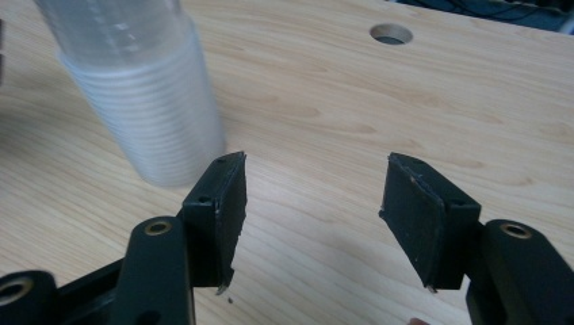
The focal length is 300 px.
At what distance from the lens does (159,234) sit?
65 millimetres

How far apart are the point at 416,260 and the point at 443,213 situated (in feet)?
0.062

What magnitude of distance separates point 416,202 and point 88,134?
0.264 metres

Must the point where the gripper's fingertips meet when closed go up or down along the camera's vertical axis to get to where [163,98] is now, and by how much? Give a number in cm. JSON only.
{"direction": "up", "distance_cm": 4.0}

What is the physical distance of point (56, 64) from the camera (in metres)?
0.313

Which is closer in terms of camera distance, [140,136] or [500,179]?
[140,136]

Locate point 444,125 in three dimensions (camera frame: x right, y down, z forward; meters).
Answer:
(0.134, -0.031, 0.249)

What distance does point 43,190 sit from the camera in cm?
21.2

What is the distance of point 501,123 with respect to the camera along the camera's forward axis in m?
0.250

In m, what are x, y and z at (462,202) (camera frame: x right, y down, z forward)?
(0.043, 0.010, 0.071)

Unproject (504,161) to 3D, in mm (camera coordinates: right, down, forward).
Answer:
(167, 0, 224)

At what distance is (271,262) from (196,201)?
0.390ft

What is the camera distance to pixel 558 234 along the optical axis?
18.7 centimetres

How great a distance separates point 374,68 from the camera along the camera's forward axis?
0.302 meters

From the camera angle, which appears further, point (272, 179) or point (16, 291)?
point (272, 179)

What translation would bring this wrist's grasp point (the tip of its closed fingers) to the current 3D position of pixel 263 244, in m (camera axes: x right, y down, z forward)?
(-0.023, 0.045, 0.073)

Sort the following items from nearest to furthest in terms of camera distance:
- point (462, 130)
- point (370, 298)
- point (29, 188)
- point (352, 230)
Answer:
point (370, 298)
point (352, 230)
point (29, 188)
point (462, 130)

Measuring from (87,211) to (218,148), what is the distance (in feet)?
0.325

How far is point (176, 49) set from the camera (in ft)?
0.484

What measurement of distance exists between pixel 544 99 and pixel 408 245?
0.934 feet

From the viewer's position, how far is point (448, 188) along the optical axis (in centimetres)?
7.7

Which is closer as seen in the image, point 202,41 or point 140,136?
point 140,136

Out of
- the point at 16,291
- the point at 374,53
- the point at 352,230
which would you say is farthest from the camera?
the point at 374,53

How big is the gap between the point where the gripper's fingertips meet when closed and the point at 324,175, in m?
0.107

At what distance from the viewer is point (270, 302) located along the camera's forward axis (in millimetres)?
164

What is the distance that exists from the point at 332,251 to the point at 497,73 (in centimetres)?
26.0

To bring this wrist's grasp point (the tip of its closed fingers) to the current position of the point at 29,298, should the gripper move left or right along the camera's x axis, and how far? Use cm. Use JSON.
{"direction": "left", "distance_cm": 5.4}
